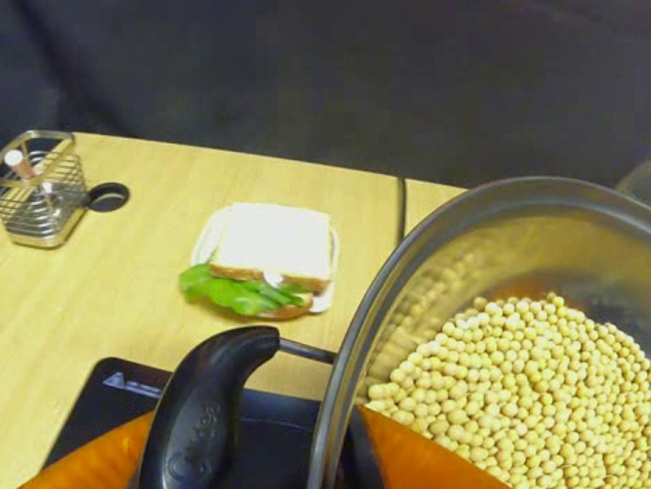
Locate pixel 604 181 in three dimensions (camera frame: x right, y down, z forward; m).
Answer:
(0.450, -0.101, 0.596)

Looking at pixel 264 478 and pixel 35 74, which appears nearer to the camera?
pixel 264 478

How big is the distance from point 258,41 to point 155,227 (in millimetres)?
296

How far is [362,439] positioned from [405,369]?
66mm

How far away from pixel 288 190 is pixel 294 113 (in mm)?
142

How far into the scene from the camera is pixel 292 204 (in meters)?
0.49

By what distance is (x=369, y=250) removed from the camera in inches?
17.62

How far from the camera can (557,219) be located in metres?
0.19

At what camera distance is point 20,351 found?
292 millimetres

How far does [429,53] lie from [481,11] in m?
0.10

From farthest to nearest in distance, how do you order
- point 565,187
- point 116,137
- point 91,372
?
point 116,137 > point 91,372 > point 565,187

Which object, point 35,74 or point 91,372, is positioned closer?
point 91,372

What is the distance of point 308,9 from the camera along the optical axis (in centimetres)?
46.4

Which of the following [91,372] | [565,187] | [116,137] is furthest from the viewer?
[116,137]

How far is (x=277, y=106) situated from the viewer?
56.3 cm

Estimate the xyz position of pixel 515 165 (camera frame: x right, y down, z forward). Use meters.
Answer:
(0.284, -0.126, 0.599)

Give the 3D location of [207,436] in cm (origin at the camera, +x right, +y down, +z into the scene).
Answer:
(-2.8, 5.7, 10.1)

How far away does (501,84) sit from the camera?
0.52 m

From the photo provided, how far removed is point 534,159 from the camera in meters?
0.59

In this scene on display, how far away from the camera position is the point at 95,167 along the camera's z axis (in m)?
0.50

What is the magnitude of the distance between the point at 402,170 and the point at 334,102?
0.15 metres

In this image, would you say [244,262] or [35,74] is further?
[35,74]

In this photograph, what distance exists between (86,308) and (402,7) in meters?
0.51
